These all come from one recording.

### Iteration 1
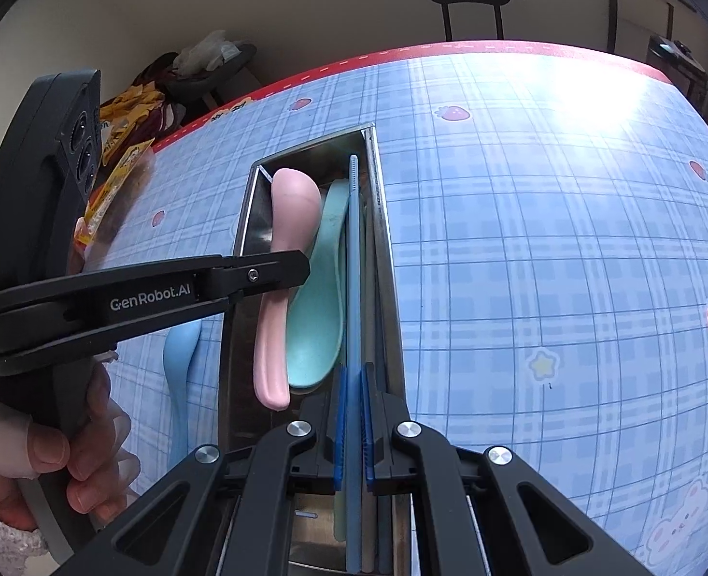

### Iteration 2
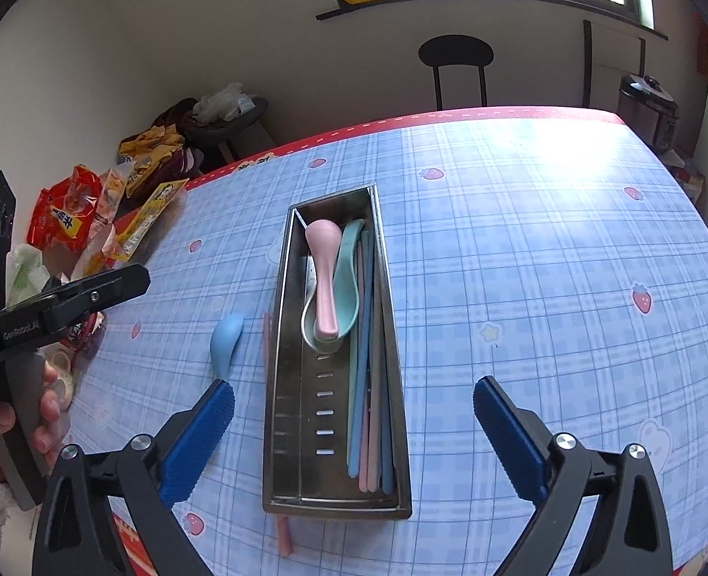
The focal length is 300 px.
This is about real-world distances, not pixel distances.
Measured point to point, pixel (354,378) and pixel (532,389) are 13.6 cm apart.
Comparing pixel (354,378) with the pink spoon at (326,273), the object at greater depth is the pink spoon at (326,273).
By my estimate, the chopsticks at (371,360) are 22.0 cm from the camera.
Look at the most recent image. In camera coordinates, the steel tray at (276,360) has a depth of 21.0 cm.
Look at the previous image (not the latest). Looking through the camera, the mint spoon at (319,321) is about 15.8 cm away.
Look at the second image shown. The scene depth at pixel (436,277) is 25.4 cm.
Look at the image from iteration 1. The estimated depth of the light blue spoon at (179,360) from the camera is 19.4 cm.
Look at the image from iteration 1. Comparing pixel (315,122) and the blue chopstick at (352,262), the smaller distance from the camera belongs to the blue chopstick at (352,262).
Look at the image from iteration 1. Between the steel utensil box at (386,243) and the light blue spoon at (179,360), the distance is 17.6 cm.
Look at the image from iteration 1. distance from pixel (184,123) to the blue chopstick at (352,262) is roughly 93.2 cm
